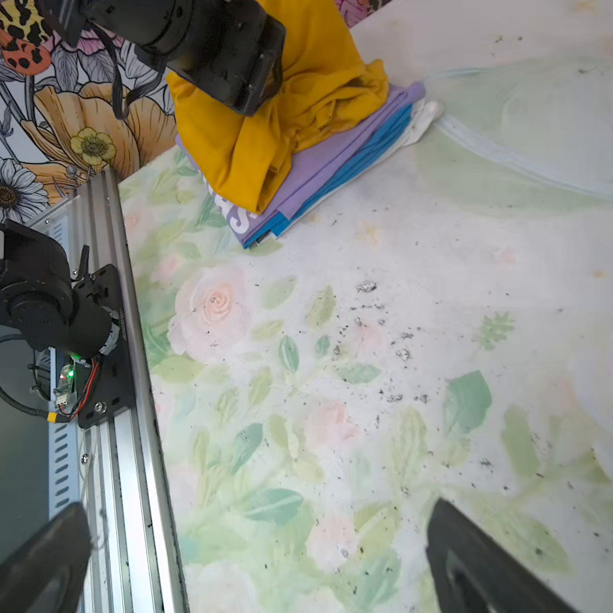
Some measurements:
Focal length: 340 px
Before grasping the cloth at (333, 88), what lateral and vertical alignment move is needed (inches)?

3.2 in to the right, 5.1 in up

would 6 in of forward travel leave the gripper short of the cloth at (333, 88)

yes

